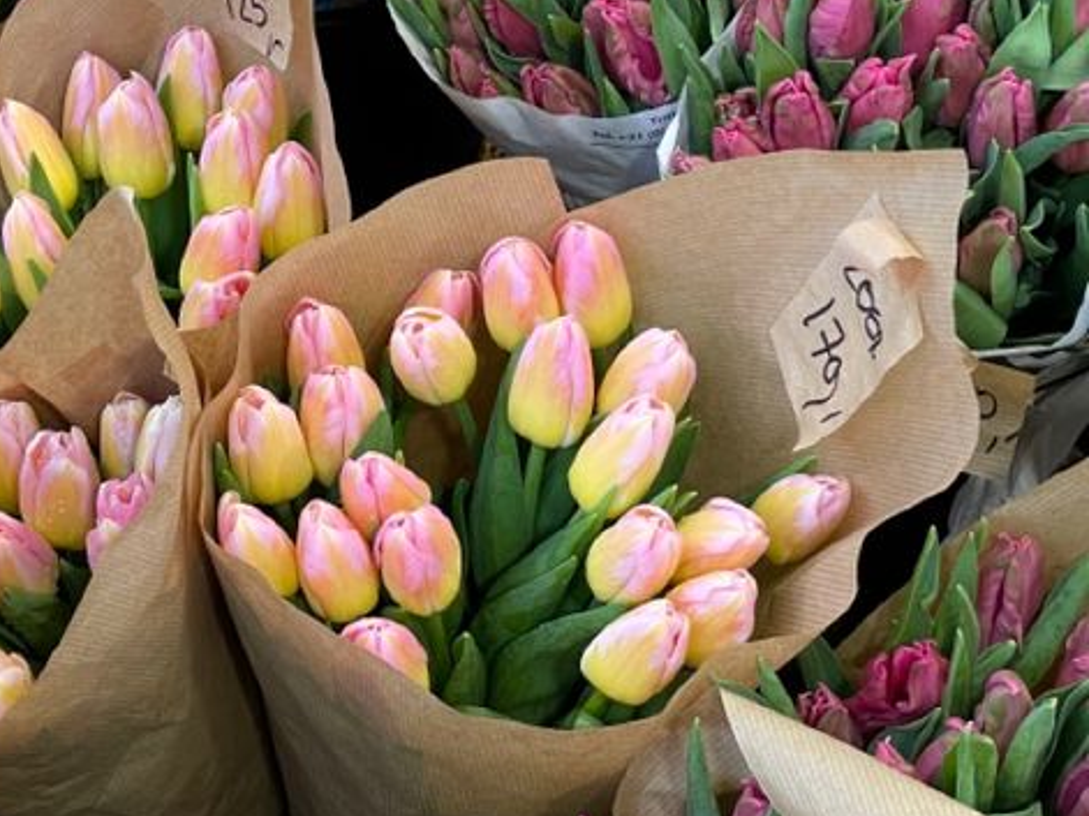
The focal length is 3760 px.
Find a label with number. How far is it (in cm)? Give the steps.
Position in the image: (849, 324)
Endpoints: (796, 447), (891, 220)
Size in pixels = √((891 - 796)² + (447 - 220)²) = 246 px
Real size ≈ 9.9 cm
Depth = focal length · real size / size in pixels = 3760 · 9.9 / 246 = 151.3 cm
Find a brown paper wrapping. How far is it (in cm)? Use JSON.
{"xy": [731, 454], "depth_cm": 159.0}
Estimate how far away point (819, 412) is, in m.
1.532
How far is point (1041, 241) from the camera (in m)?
1.713
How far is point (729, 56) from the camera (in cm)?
173.8
